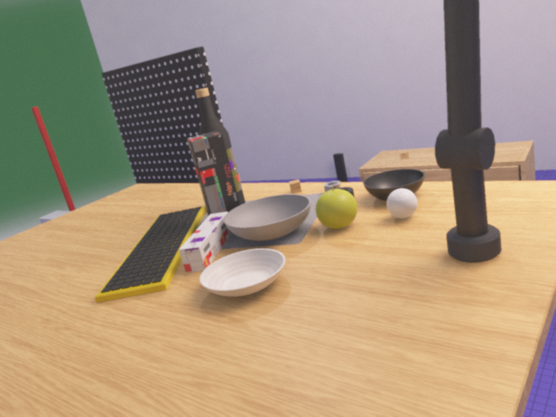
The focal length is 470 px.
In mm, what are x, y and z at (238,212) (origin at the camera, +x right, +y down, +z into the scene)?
(-87, 8, 1026)

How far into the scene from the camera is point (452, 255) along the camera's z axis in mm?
709

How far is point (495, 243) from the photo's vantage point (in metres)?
0.680

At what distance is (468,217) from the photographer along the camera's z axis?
2.237 ft

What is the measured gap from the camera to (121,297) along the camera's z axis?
0.831 metres

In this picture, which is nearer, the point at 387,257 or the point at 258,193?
the point at 387,257

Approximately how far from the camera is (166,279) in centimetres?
83.8

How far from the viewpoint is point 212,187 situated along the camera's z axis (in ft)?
3.342

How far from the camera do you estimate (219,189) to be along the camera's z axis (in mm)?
1024

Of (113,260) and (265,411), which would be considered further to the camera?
(113,260)

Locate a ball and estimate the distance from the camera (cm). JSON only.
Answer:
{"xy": [402, 203], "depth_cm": 87.2}

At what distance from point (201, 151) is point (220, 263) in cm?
28.2

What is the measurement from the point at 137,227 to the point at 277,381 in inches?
31.17

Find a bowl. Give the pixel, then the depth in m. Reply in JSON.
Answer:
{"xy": [243, 272], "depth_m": 0.817}

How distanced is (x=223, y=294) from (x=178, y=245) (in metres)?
0.291

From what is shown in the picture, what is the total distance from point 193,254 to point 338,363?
40.1cm

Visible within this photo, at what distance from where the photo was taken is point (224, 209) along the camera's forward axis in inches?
40.88

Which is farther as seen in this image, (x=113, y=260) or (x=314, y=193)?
(x=314, y=193)

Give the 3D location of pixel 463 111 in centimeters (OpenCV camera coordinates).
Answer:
(25.1, -13.1, 63.9)
